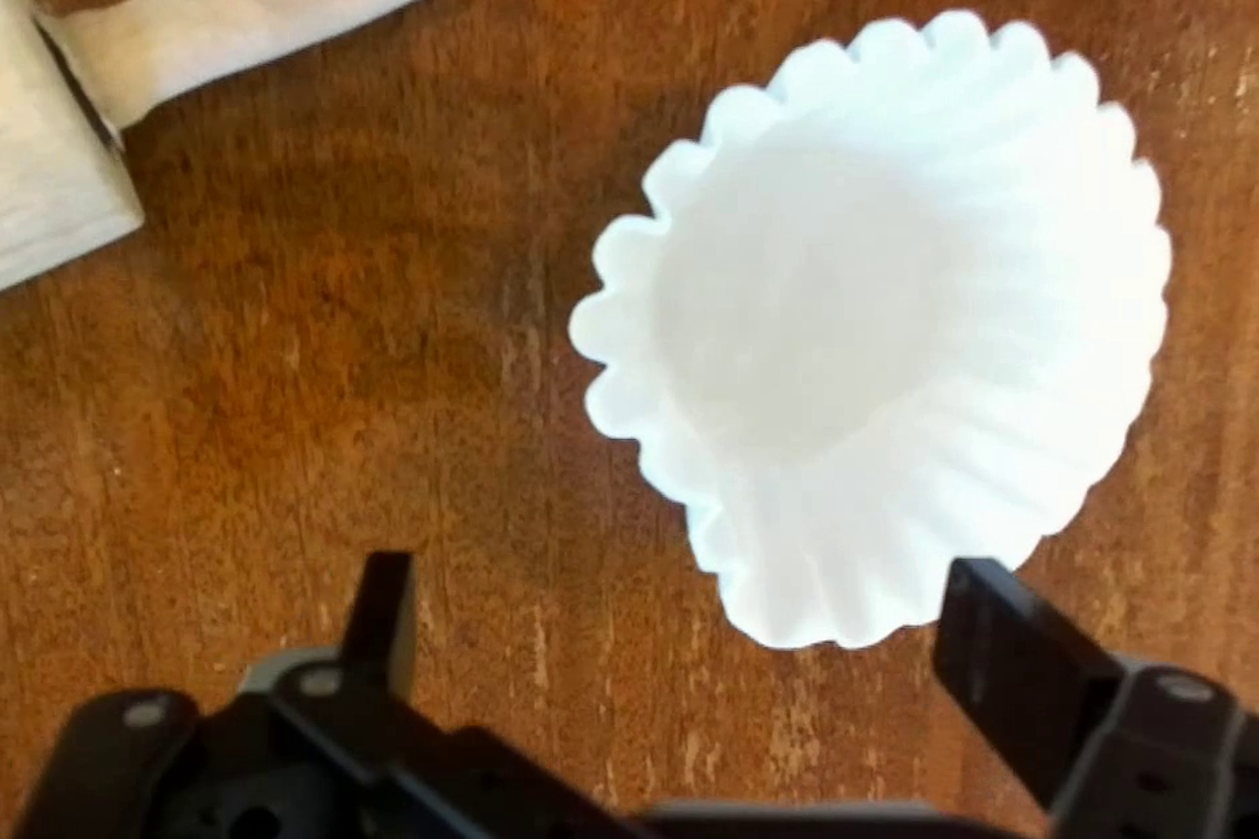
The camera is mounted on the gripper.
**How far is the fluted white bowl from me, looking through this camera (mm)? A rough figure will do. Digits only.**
263

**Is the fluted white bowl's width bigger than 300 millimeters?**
no

